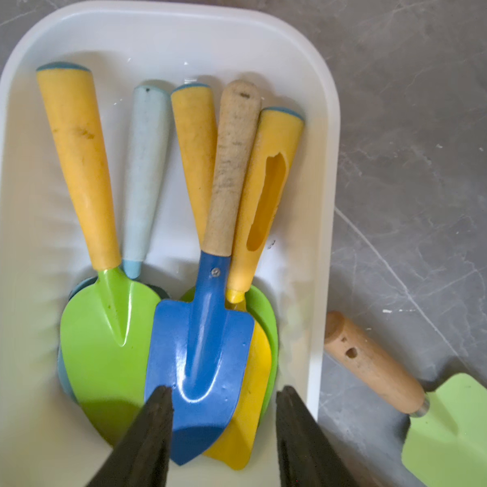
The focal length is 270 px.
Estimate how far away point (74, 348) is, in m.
0.178
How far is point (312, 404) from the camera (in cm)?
13.2
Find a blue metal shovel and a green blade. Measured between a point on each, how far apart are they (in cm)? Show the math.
Blue metal shovel: pixel (201, 335), depth ≈ 16.3 cm
Green blade: pixel (469, 445), depth ≈ 19.1 cm
Gap across the image ≈ 20.2 cm
Depth gap = 19.1 − 16.3 = 2.8 cm
Total distance = √(gap across the image² + depth gap²) = √(20.2² + 2.8²) = 20.4 cm
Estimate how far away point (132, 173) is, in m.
0.173
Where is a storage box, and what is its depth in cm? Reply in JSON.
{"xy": [36, 442], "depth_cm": 15.1}
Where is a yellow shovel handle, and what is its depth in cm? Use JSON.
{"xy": [66, 82], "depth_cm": 13.2}
